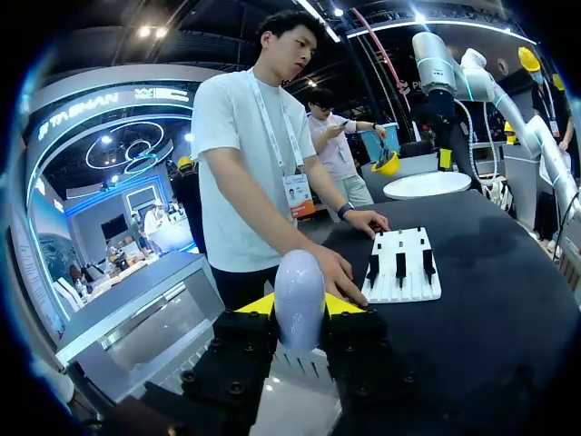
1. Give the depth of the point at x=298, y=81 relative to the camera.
It's roughly 4.55 m from the lens.
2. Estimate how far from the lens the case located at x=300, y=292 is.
0.08 m from the camera.
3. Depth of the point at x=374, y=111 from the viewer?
The depth is 2.67 m.
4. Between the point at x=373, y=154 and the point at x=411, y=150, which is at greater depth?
That would be the point at x=373, y=154.
